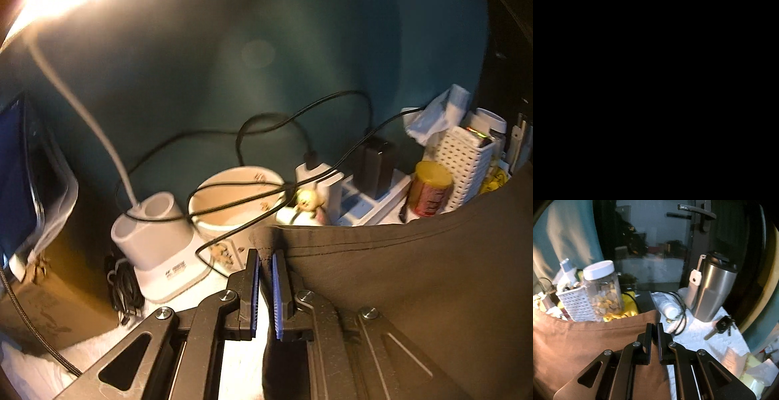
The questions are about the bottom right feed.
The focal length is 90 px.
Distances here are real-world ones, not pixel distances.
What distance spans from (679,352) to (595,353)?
162 millimetres

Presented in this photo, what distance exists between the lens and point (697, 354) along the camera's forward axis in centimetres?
6.2

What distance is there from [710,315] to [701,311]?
29 millimetres

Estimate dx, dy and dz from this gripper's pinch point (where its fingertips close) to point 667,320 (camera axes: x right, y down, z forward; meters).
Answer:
(0.029, 0.012, 0.096)

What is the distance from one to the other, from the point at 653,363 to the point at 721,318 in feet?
0.695

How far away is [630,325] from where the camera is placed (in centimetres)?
15.7

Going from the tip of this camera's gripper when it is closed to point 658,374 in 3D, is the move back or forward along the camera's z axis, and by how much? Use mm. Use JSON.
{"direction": "back", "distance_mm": 24}

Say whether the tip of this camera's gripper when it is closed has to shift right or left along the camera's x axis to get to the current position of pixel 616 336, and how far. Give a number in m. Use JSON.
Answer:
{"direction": "left", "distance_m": 0.070}

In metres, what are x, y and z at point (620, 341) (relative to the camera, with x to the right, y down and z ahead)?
(-0.060, 0.071, 0.147)

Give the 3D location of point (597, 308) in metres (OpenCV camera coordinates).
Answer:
(-0.129, 0.018, 0.183)

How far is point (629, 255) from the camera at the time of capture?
0.300 m

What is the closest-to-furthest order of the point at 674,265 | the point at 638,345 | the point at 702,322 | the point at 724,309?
1. the point at 638,345
2. the point at 702,322
3. the point at 724,309
4. the point at 674,265

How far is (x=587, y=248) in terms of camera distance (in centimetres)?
15.1

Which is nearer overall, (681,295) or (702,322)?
(702,322)

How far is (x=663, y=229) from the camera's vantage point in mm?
255

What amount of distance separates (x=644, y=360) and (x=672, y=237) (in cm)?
35.2

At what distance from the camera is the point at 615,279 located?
172 millimetres

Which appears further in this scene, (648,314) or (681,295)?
(681,295)

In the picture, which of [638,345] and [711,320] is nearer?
[638,345]

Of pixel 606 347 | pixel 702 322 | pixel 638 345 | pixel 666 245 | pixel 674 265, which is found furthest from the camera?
pixel 674 265

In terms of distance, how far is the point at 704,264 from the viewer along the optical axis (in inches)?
6.16

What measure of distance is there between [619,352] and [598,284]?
139 millimetres

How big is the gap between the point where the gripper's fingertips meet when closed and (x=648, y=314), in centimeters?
3.7

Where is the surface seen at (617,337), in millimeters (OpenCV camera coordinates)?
(-67, 67, 151)

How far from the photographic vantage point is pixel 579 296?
15.3 cm

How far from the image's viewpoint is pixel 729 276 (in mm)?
133

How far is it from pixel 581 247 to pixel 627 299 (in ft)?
0.597
